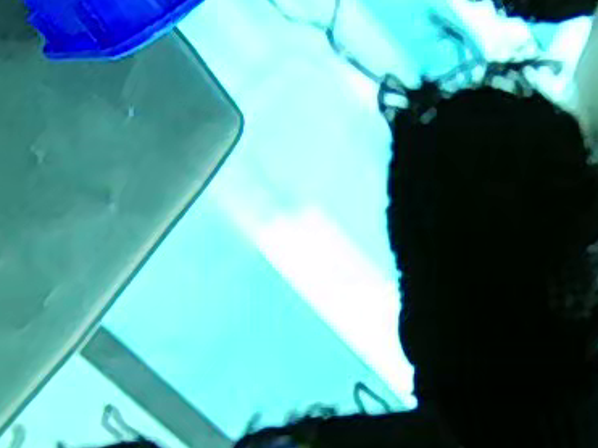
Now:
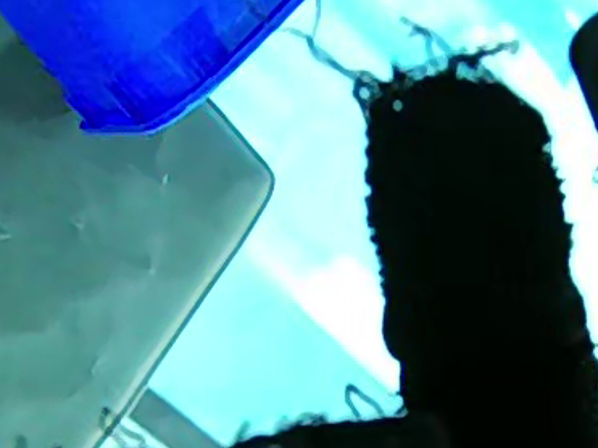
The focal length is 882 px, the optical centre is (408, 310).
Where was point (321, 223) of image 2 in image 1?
[288, 167]
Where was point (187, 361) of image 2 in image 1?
[143, 300]
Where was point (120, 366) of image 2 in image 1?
[73, 301]
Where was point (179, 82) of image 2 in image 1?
[147, 8]
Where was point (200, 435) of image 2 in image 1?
[152, 377]
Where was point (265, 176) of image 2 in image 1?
[233, 117]
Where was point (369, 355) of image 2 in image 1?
[337, 315]
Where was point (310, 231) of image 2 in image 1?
[277, 175]
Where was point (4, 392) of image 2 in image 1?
out of view
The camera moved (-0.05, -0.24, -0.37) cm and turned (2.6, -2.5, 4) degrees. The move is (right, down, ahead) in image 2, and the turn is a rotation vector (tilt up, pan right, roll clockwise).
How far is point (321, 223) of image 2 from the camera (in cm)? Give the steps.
In image 1: (288, 167)
Lens distortion: small
Without the rotation = (288, 167) rotated by (-2.6, 2.5, -4) degrees = (319, 216)
Shift in y = 216 - 223 = -7 px, too small to triangulate
Estimated depth: about 59.9 cm
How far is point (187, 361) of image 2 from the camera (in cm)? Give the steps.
In image 1: (143, 300)
Lens distortion: small
Without the rotation = (143, 300) rotated by (-2.6, 2.5, -4) degrees = (186, 357)
Shift in y = 357 - 361 = -4 px, too small to triangulate
Estimated depth: about 52.6 cm
